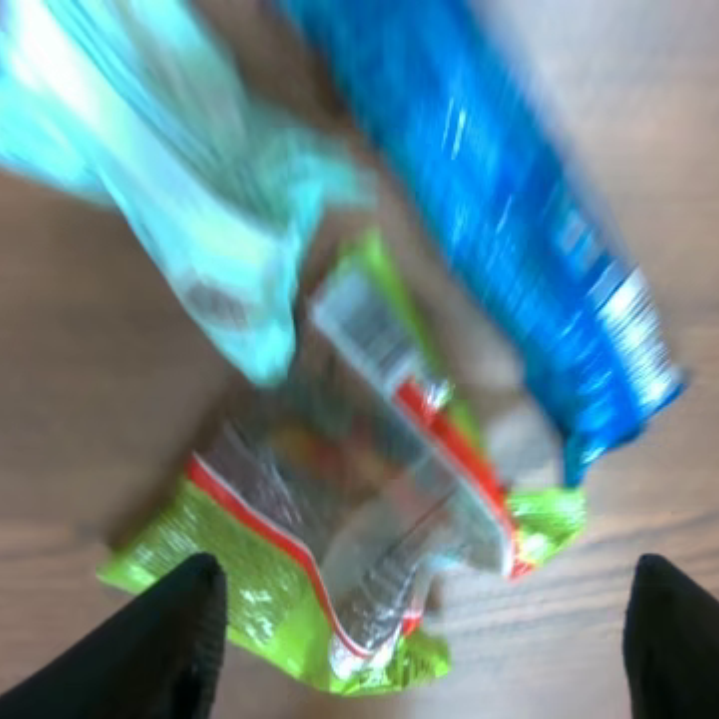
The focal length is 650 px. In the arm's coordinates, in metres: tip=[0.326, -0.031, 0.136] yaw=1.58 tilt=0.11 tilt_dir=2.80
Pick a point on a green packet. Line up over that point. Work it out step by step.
Green packet: at (342, 500)
Going straight down, the gripper lands at: (403, 339)
Offset right in the image ~ -0.019 m
Offset up in the image ~ -0.046 m
Image right, in the arm's axes = (cos(yaw), sin(yaw)) = (cos(1.58), sin(1.58)) = (-0.009, 1.000)
Image up, in the arm's axes = (-sin(yaw), cos(yaw)) = (-1.000, -0.009)
Move = offset right * image right + offset up * image up = -0.019 * (-0.009, 1.000) + (-0.046) * (-1.000, -0.009) = (0.046, -0.019) m
New position = tip + move = (0.326, -0.031) + (0.046, -0.019) = (0.372, -0.050) m
Distance to move = sqrt(0.046**2 + (-0.019)**2) = 0.050 m
Already lined up (within 0.02 m)? 0.050 >= 0.02, so no
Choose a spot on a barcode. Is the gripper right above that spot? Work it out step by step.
Barcode: at (356, 318)
Going straight down, the gripper lands at: (403, 339)
Offset right in the image ~ -0.015 m
Offset up in the image ~ 0.005 m
Image right, in the arm's axes = (cos(yaw), sin(yaw)) = (cos(1.58), sin(1.58)) = (-0.009, 1.000)
Image up, in the arm's axes = (-sin(yaw), cos(yaw)) = (-1.000, -0.009)
Move = offset right * image right + offset up * image up = -0.015 * (-0.009, 1.000) + 0.005 * (-1.000, -0.009) = (-0.005, -0.015) m
New position = tip + move = (0.326, -0.031) + (-0.005, -0.015) = (0.321, -0.046) m
Distance to move = sqrt((-0.005)**2 + (-0.015)**2) = 0.016 m
Lined up (within 0.02 m)? 0.016 < 0.02, so yes
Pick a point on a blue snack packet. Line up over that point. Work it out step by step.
Blue snack packet: at (436, 98)
Going straight down, the gripper lands at: (403, 339)
Offset right in the image ~ 0.009 m
Offset up in the image ~ 0.070 m
Image right, in the arm's axes = (cos(yaw), sin(yaw)) = (cos(1.58), sin(1.58)) = (-0.009, 1.000)
Image up, in the arm's axes = (-sin(yaw), cos(yaw)) = (-1.000, -0.009)
Move = offset right * image right + offset up * image up = 0.009 * (-0.009, 1.000) + 0.070 * (-1.000, -0.009) = (-0.070, 0.008) m
New position = tip + move = (0.326, -0.031) + (-0.070, 0.008) = (0.256, -0.023) m
Distance to move = sqrt((-0.070)**2 + 0.008**2) = 0.070 m
Already lined up (within 0.02 m)? 0.070 >= 0.02, so no
